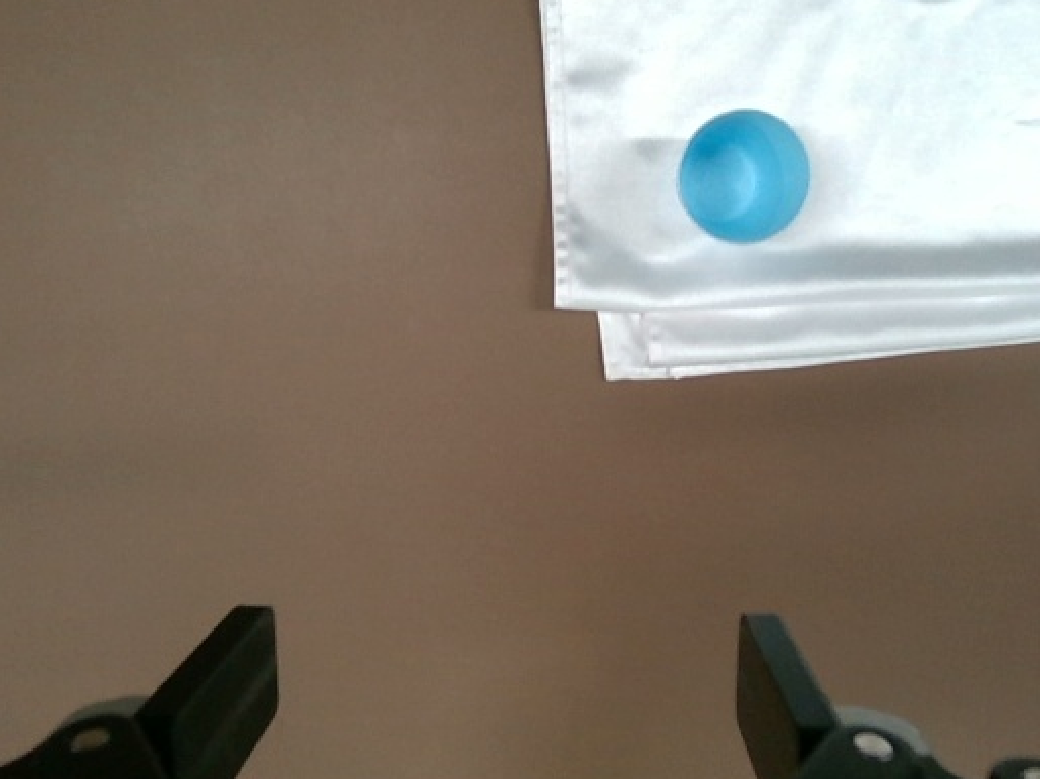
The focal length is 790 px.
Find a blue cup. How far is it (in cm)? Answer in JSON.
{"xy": [741, 173], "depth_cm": 48.0}
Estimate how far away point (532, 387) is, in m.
0.557
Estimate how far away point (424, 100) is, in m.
0.526
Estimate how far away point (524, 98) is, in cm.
52.5
